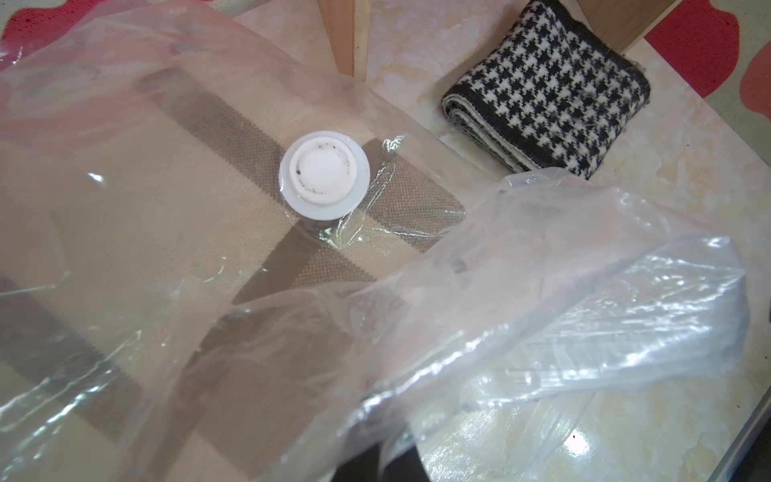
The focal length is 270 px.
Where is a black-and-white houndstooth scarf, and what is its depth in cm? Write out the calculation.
Location: (544, 103)
Edges: (493, 51), (608, 149)
Apparent size = √((608 - 493)² + (149 - 51)²) = 151 px
Physical size ≈ 16.5 cm
Distance = focal length × physical size / apparent size = 270 × 16.5 / 151 = 29.5 cm
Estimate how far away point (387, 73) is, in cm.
33.8
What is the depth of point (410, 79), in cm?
33.9
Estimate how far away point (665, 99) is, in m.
0.376
